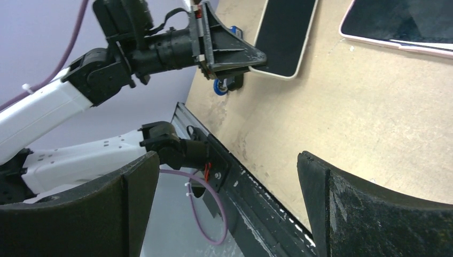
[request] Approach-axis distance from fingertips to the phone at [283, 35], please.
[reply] I'd say 11.1 inches.
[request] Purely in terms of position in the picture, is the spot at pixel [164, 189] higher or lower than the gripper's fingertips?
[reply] In the picture, the spot at pixel [164, 189] appears lower than the gripper's fingertips.
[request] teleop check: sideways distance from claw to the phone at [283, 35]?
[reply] Close to 3.5 inches to the right.
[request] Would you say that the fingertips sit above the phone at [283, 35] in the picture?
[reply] No.
